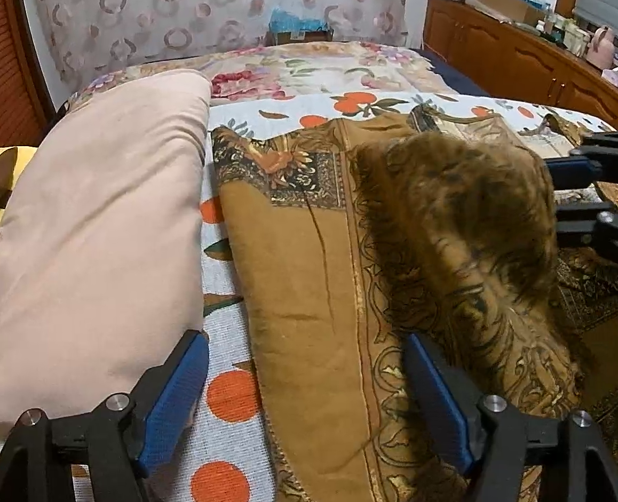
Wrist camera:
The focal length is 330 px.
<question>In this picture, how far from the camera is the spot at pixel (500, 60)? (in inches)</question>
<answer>Around 50 inches</answer>
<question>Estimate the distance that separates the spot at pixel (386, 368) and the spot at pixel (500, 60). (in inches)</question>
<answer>Around 71 inches</answer>
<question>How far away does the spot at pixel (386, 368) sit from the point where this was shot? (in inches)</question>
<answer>Around 4 inches</answer>
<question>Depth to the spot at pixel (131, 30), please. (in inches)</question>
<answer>Around 52 inches</answer>
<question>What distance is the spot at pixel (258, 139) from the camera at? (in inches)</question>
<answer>Around 8 inches</answer>
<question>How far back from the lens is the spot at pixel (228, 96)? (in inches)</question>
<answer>Around 32 inches</answer>
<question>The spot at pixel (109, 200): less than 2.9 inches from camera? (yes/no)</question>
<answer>No</answer>
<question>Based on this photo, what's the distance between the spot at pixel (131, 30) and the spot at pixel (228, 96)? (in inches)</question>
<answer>Around 48 inches</answer>
